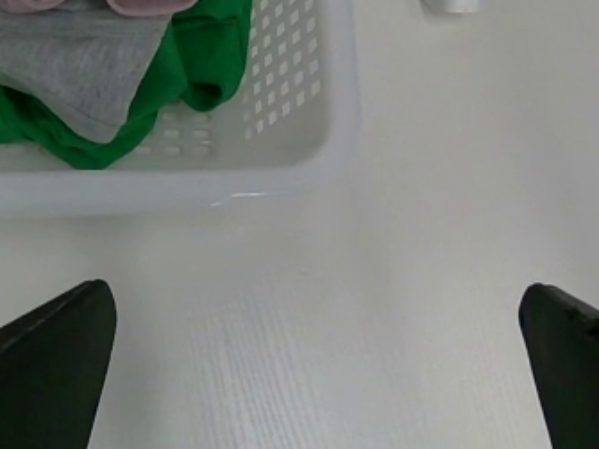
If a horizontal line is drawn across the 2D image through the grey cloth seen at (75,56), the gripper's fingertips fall below it.
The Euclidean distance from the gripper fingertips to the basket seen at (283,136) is 19.2 centimeters.
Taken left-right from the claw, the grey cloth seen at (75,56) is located 10.9 centimeters left.
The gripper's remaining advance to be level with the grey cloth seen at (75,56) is 16.0 centimeters.
